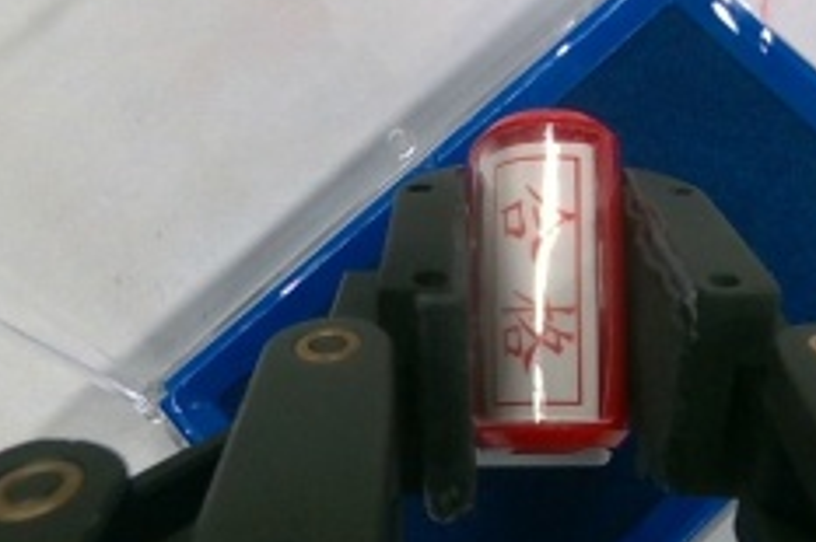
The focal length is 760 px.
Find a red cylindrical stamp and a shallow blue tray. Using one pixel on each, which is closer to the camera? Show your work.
Red cylindrical stamp: at (548, 403), depth ≈ 10.0 cm
Shallow blue tray: at (674, 68), depth ≈ 14.6 cm
Depths: 10.0 < 14.6
Closer: red cylindrical stamp
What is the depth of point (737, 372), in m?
0.085
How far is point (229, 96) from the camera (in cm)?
16.7
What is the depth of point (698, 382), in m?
0.085
